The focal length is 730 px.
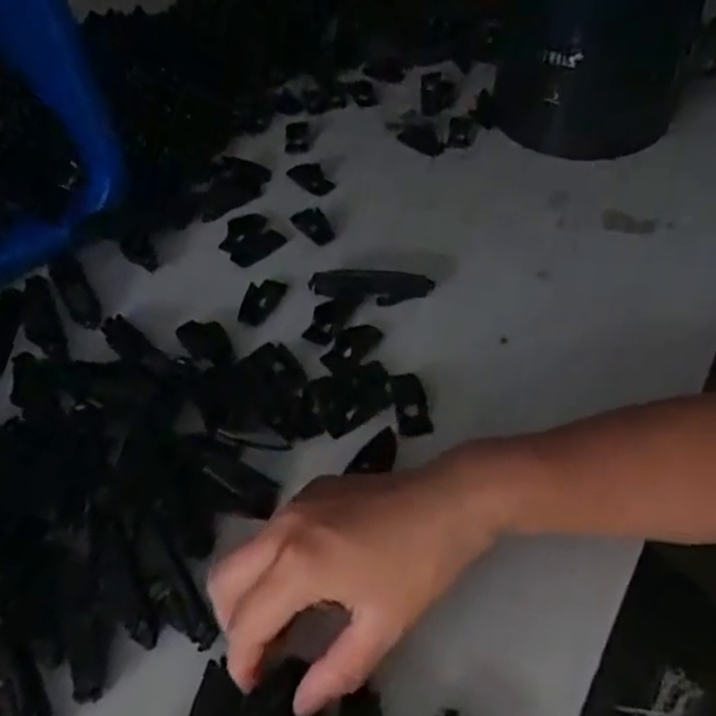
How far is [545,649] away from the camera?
35.1 centimetres

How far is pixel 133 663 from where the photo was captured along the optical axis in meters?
0.35

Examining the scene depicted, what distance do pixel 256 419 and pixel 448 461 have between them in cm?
13.1

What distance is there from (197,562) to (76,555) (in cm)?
6.1

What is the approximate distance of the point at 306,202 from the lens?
560 mm

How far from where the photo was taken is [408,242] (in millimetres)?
530

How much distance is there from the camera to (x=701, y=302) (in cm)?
51.3

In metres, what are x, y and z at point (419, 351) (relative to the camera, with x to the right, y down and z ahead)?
(0.039, -0.005, 0.469)

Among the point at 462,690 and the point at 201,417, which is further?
the point at 201,417

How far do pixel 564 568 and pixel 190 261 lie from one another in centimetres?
32.8

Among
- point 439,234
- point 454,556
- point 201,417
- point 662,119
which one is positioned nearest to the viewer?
point 454,556

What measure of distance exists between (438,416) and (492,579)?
0.11 meters

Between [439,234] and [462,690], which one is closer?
[462,690]

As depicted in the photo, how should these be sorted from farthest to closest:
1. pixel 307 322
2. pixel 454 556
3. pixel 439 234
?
pixel 439 234
pixel 307 322
pixel 454 556

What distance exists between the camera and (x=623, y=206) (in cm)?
55.1

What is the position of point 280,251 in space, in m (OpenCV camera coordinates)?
(-0.057, -0.079, 0.530)

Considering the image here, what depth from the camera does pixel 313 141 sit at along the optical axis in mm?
610

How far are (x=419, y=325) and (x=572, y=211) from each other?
16.6cm

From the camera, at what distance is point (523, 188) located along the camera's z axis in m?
0.57

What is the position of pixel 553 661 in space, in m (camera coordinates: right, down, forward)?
(0.090, 0.138, 0.351)

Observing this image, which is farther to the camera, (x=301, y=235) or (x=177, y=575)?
(x=301, y=235)

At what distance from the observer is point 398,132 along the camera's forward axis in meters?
0.61

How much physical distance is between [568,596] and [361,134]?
40.3 centimetres
